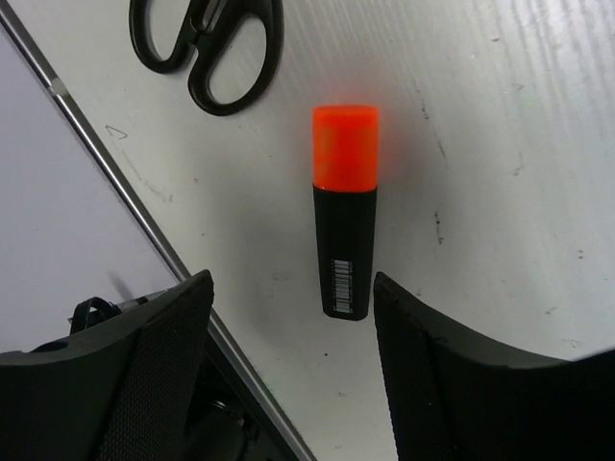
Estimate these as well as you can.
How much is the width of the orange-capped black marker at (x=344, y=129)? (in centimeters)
2.6
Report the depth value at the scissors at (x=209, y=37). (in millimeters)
151
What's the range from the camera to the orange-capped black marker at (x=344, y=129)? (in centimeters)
14.3
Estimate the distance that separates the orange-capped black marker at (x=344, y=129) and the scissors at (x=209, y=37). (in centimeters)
6.7
